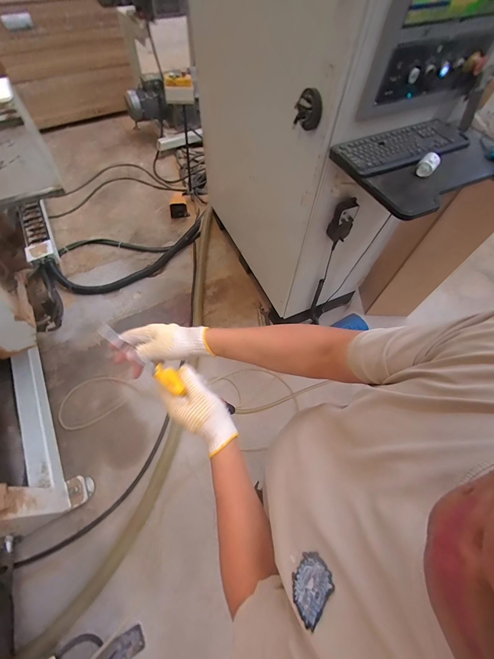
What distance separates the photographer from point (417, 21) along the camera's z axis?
0.64 m

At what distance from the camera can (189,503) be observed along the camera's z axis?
1.34m

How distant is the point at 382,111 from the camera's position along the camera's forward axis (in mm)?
796

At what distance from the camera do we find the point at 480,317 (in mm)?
266

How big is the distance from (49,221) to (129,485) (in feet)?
6.62

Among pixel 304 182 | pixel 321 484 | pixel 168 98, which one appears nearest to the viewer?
pixel 321 484

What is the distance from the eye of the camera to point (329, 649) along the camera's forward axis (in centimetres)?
19.9

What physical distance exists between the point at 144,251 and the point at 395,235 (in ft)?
5.33

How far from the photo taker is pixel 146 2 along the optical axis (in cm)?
185.1

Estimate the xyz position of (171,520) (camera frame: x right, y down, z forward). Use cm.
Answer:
(-35.3, 89.0, 128.9)

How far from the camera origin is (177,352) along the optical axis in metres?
0.48

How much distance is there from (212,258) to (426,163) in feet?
4.69

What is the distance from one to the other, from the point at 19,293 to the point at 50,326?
242 mm

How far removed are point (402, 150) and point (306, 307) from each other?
0.93 m

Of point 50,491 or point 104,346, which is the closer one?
point 50,491

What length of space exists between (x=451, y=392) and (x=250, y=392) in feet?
4.64

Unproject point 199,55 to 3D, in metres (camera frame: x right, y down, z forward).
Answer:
(-0.222, -1.268, 1.280)

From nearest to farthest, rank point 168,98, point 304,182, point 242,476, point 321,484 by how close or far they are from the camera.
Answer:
1. point 321,484
2. point 242,476
3. point 304,182
4. point 168,98

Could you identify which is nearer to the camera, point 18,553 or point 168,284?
point 18,553

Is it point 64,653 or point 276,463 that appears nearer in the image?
point 276,463

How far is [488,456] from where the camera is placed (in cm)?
18.5

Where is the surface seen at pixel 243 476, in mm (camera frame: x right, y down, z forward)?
(-5, 231, 434)

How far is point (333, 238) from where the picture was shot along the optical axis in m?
1.15
